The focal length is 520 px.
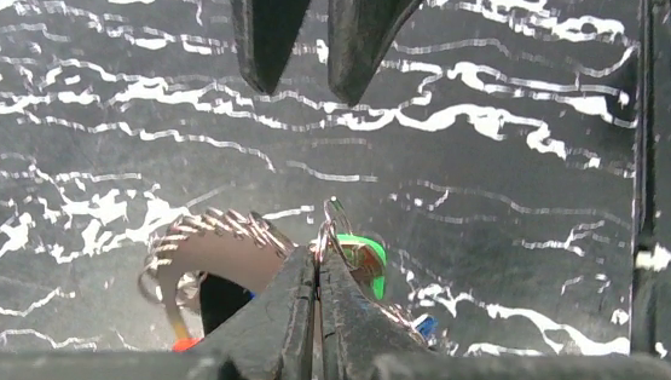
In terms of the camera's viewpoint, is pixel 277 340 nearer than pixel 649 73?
Yes

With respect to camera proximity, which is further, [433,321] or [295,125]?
[295,125]

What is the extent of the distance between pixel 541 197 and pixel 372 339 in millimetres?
214

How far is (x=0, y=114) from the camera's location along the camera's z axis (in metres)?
0.367

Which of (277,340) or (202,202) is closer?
(277,340)

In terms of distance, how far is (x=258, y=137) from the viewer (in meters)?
0.322

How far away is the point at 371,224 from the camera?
0.890 ft

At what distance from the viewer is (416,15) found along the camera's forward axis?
385 millimetres

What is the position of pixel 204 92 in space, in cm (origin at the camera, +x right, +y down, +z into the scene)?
(-8.9, -6.6, 35.5)

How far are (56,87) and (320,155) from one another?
21.7 centimetres

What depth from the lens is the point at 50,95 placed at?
1.228ft

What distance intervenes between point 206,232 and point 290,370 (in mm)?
112

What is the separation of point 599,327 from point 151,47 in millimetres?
350

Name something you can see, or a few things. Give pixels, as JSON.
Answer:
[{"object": "green key", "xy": [364, 260]}]

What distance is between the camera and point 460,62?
34.6 centimetres

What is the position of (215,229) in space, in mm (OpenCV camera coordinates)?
(-39, 13, 171)

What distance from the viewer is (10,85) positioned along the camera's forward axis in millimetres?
389

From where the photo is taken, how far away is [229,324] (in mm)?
90
